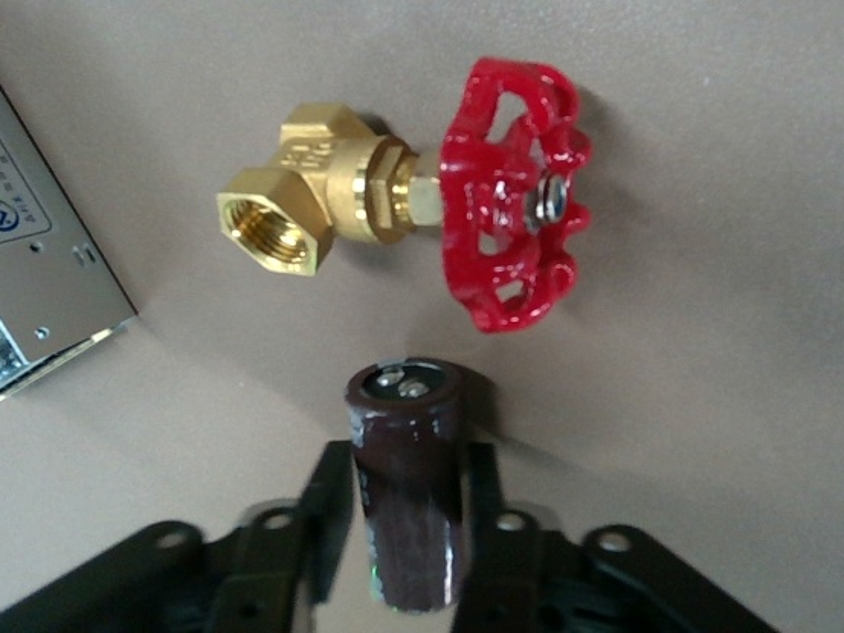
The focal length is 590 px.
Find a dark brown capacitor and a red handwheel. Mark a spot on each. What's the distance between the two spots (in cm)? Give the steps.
Dark brown capacitor: pixel (403, 403), depth: about 13.8 cm
Red handwheel: pixel (512, 212), depth: about 9.3 cm
Gap across the image: about 4.5 cm
Depth gap = 13.8 - 9.3 = 4.5 cm
Distance = sqrt(gap across the image^2 + depth gap^2) = sqrt(4.5^2 + 4.5^2) = 6.4 cm
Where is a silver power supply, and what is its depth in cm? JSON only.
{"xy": [37, 296], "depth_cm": 17.5}
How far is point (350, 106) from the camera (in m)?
0.15
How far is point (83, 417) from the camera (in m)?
0.23
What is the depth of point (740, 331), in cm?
12.9
